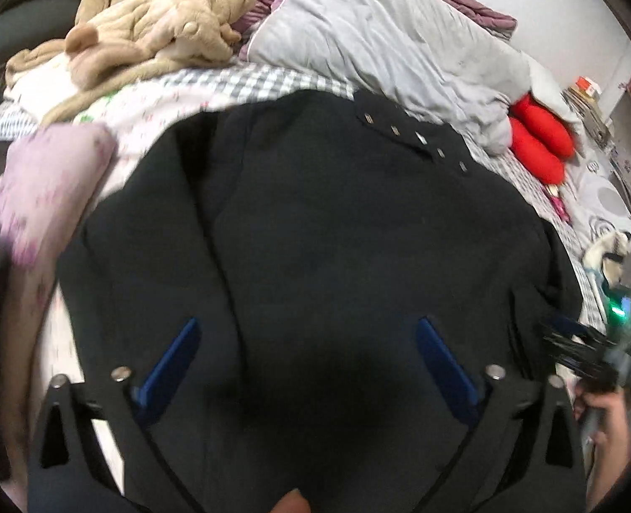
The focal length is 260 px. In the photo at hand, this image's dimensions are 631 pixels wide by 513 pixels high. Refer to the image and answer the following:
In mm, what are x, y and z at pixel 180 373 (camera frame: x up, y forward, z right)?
(-48, 85, -54)

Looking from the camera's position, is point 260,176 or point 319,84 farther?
point 319,84

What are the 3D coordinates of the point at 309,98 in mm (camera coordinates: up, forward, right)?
(195, 276, -6)

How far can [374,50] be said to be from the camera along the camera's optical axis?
0.40 meters

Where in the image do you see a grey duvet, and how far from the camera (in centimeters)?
(380, 45), 40.1 centimeters

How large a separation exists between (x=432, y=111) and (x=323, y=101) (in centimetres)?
34.0

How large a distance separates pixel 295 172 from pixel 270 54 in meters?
0.35

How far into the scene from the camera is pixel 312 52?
39.8cm

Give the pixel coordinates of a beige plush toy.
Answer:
(150, 28)

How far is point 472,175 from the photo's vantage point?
0.34m

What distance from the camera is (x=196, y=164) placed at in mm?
239

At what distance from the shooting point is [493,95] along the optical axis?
49.8cm

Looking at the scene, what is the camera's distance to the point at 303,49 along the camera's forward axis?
0.39 meters

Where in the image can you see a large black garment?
[318, 217]

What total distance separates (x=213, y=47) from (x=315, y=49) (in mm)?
203

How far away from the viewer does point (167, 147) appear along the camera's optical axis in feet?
0.68

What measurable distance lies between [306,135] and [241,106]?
85 mm

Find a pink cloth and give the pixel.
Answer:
(45, 192)

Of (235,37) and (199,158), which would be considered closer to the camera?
(199,158)

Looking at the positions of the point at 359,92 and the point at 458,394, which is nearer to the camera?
the point at 458,394

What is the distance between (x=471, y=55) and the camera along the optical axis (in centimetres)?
47.3
